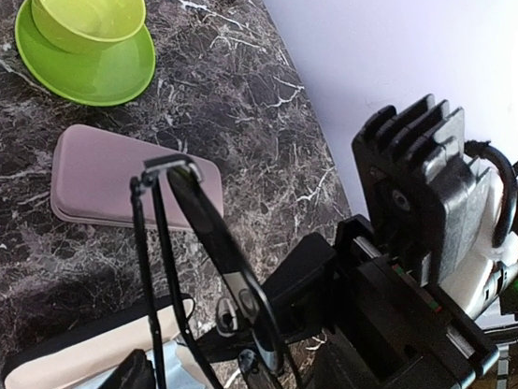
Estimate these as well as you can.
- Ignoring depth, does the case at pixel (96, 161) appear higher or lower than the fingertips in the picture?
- In the picture, the case at pixel (96, 161) appears higher than the fingertips.
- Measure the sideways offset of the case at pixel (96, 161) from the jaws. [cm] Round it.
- I'd say 10 cm left.
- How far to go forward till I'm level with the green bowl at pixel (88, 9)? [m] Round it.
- It's 0.25 m.
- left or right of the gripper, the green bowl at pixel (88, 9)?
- Looks like left.
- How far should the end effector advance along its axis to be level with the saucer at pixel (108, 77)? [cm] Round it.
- Around 24 cm to go.
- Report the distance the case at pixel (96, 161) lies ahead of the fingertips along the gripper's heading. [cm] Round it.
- 16 cm along the approach axis.
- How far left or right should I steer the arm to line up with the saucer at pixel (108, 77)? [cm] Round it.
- Something like 12 cm left.
